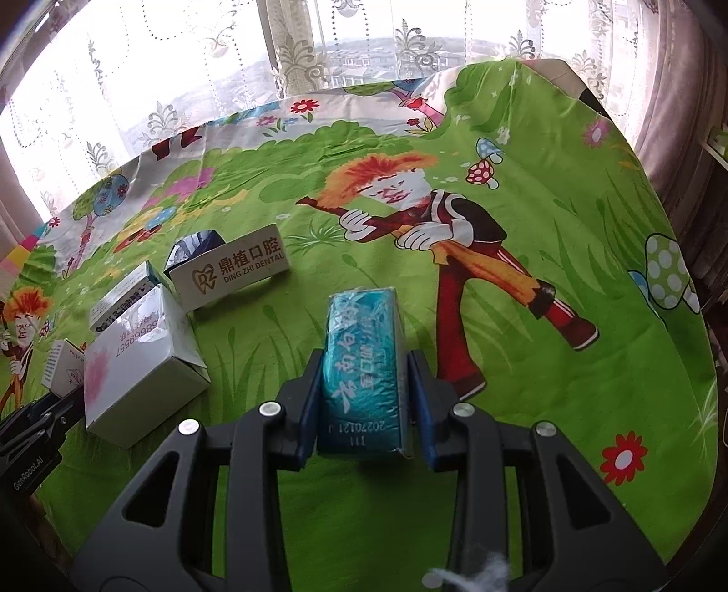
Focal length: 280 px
**What's the range from the camera to the point at (305, 158) (m)? Leave out the unit.**
0.297

**What depth would a depth sensor at the camera report for the point at (340, 339) (m)? Leave out the unit.**
0.106

**Give me the depth of the point at (276, 309). Answer in m. Leave out the unit.**
0.161

**Which of these two is further from the camera: the point at (205, 436), the point at (457, 272)?**
point at (457, 272)

**Range to the point at (387, 303) (m)? Leave out the unit.**
0.114

**Q: distance between the point at (205, 436) and the point at (447, 262) (m)? Leave out the unit.**
0.154

**What's the depth to the point at (447, 262) (m)? Leave out the unit.**
0.168

**What distance is there between the point at (457, 272) and the point at (340, 339) (m)? Leave out the unit.**
0.090

